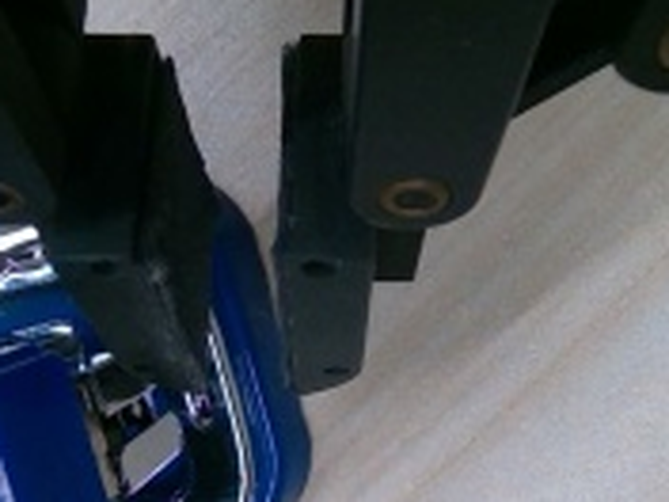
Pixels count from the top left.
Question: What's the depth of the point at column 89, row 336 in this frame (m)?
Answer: 0.104

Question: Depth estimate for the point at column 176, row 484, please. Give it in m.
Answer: 0.108

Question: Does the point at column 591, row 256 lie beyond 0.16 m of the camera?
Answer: nope

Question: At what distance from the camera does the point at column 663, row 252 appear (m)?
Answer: 0.115

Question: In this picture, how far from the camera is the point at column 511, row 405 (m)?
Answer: 0.121

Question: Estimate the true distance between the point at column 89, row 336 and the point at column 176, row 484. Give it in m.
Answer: 0.023

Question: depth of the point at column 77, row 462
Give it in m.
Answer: 0.103

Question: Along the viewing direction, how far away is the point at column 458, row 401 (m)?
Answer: 0.122

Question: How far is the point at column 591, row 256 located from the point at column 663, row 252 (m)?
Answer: 0.010

